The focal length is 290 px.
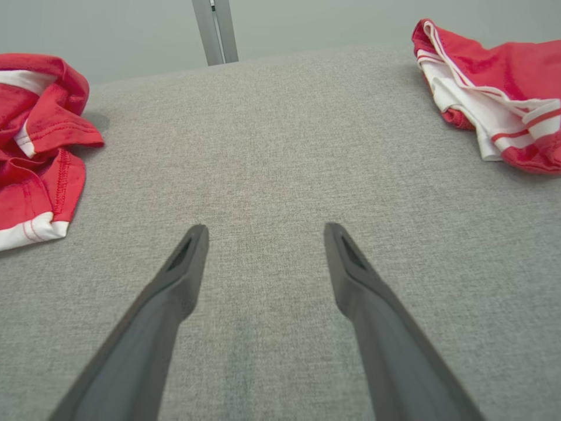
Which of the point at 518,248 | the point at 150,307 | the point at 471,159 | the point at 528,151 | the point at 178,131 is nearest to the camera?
the point at 150,307

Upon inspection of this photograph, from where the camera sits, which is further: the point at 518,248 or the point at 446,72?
the point at 446,72

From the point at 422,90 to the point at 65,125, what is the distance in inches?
12.25

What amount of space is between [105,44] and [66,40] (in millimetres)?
87

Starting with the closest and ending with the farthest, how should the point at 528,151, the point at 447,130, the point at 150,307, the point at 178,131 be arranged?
the point at 150,307
the point at 528,151
the point at 447,130
the point at 178,131

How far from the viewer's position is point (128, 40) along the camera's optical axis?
0.61 m

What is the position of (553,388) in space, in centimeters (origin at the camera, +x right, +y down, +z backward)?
(11.1, 7.3, -12.0)

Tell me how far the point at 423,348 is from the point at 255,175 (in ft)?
0.51

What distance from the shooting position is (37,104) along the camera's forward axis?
210 millimetres

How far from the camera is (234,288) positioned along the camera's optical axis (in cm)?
15.1

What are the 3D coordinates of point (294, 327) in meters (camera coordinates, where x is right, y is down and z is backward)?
(0.007, 0.055, -0.138)

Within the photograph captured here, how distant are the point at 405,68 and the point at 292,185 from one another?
0.21m

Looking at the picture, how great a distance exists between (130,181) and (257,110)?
129 millimetres

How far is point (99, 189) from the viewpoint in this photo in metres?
0.20

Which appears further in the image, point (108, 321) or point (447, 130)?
point (447, 130)

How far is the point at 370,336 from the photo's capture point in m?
0.07

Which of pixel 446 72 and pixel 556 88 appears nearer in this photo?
pixel 556 88

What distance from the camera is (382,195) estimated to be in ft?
0.61

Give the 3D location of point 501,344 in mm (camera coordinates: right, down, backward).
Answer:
(96, 59, -131)

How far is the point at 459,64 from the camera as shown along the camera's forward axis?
0.836ft

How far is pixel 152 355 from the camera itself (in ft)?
0.21

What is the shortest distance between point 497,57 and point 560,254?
0.18 m

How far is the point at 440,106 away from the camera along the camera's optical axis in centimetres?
23.5
